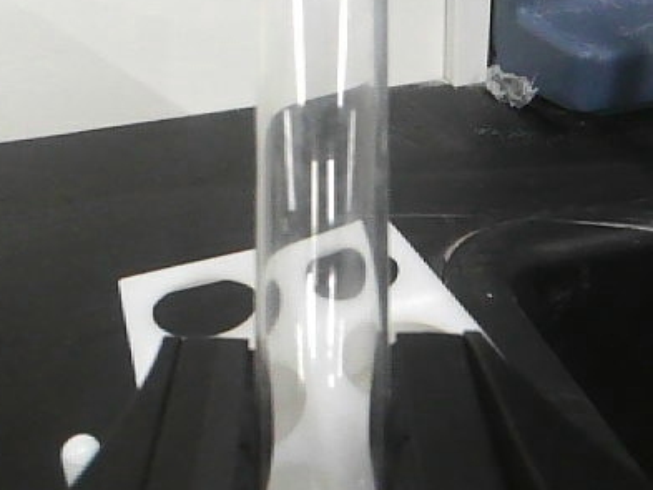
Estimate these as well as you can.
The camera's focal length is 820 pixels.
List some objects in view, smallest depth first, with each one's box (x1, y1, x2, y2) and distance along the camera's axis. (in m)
white rack with holes: [118, 224, 479, 385]; 0.178 m
small white cap: [60, 434, 100, 487]; 0.181 m

